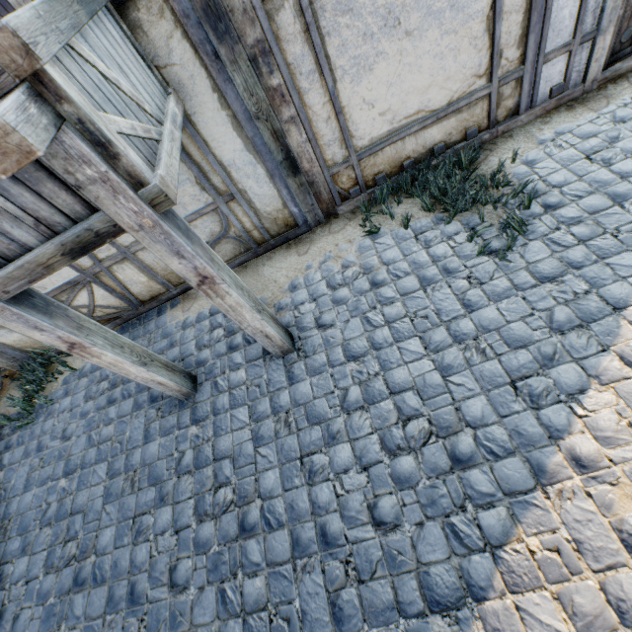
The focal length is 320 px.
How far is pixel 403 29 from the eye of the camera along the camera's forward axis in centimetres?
312

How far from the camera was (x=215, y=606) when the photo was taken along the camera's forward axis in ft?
8.75

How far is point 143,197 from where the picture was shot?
1.95 metres

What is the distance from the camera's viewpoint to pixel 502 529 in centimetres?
223

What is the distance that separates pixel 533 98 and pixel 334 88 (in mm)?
2582

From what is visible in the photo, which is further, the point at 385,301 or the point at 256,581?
the point at 385,301

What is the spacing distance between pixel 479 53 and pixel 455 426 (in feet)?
12.8

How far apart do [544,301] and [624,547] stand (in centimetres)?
184

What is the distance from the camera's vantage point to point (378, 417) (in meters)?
2.95

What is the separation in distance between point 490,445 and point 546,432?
0.42 meters

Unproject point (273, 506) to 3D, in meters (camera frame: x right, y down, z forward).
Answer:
(-0.39, 1.75, 2.90)

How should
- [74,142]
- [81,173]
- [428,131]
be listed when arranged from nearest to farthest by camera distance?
[74,142]
[81,173]
[428,131]

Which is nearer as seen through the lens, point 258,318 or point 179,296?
point 258,318

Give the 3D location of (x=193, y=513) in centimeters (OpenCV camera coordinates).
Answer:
(-123, 198, 316)

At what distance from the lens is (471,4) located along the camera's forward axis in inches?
122

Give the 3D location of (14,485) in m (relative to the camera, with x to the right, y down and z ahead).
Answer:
(-4.14, 2.32, 4.33)

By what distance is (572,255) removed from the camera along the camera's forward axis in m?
3.03

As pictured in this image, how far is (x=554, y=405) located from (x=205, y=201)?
4203 mm

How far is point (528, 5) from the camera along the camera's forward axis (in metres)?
3.20

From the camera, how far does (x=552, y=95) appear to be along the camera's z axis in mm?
3928

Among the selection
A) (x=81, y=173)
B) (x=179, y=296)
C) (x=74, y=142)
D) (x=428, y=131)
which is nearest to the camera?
(x=74, y=142)

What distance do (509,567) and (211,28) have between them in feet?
15.8
